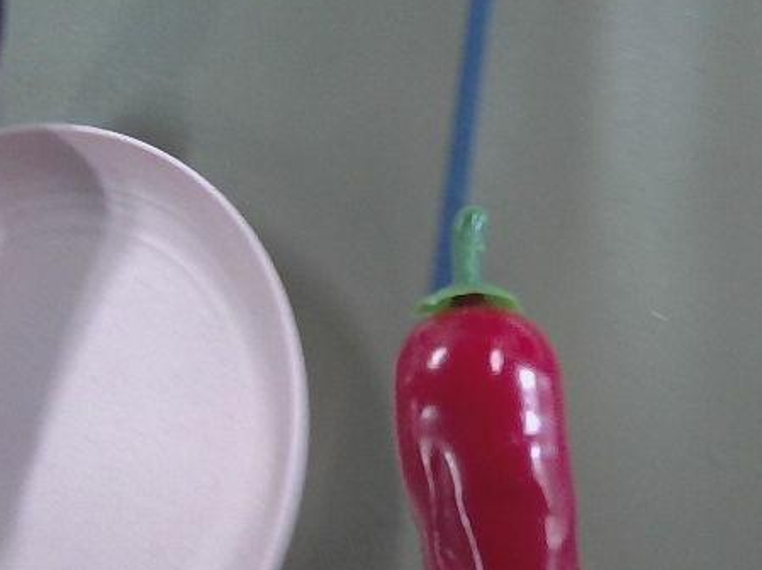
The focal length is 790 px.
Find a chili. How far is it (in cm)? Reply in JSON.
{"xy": [489, 518], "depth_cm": 13.6}
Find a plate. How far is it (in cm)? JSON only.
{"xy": [116, 418], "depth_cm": 29.1}
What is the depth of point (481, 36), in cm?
33.2
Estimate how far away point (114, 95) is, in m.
0.347
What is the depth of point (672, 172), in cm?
30.1
